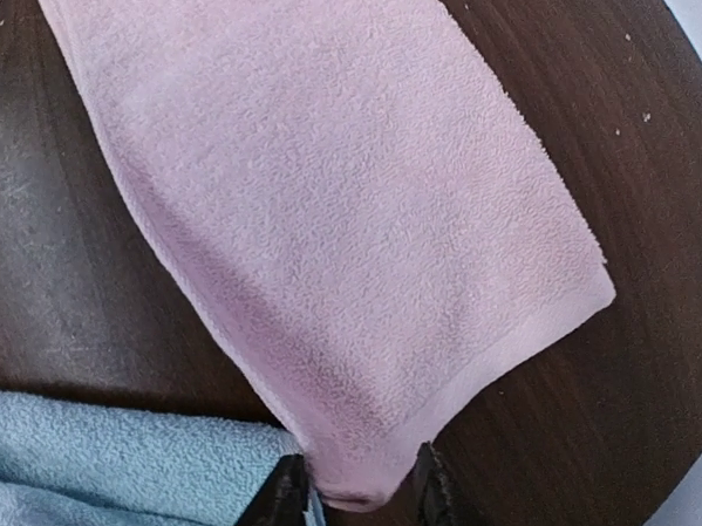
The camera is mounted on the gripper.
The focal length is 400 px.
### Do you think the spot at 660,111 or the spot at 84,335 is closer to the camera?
the spot at 84,335

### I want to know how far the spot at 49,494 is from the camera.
4.0 in

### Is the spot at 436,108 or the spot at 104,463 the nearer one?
the spot at 104,463

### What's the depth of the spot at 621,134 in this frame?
6.8 in

